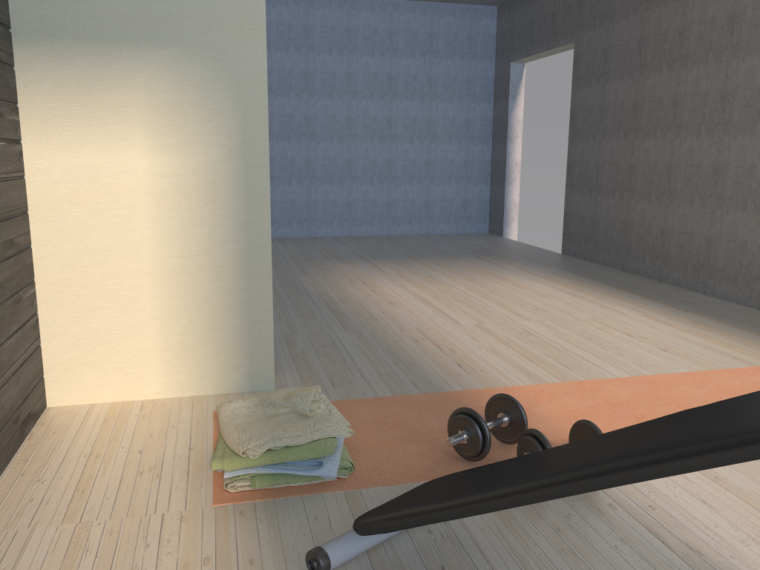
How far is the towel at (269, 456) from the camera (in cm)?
206.4
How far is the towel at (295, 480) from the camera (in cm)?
211.9
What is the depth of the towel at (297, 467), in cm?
208.5
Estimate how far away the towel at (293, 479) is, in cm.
211.1
